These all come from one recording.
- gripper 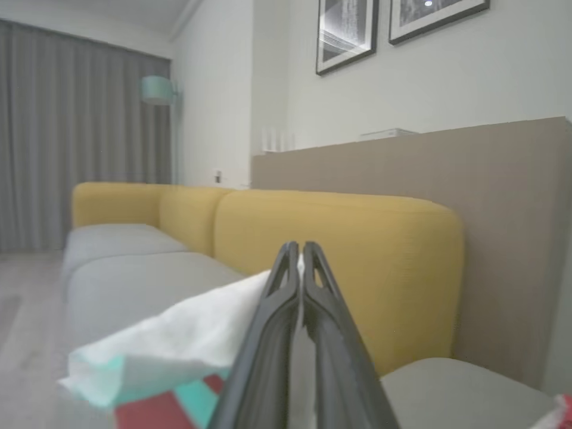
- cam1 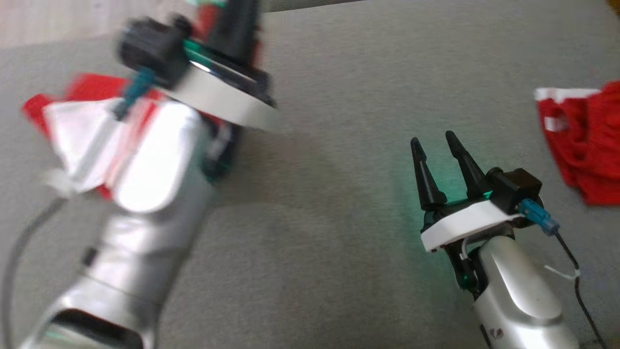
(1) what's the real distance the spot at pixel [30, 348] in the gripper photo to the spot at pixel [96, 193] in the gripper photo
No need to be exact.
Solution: ~5ft
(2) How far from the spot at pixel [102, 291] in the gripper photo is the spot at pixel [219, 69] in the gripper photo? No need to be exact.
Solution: ~6ft
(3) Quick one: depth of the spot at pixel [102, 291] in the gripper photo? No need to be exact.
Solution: ~3ft
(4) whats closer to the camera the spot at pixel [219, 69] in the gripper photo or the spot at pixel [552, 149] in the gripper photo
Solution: the spot at pixel [552, 149] in the gripper photo
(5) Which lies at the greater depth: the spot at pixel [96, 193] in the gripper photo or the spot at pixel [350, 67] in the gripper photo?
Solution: the spot at pixel [96, 193] in the gripper photo
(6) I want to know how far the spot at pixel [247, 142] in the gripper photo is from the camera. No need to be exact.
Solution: ~6ft
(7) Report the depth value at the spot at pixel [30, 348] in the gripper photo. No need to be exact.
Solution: ~4ft
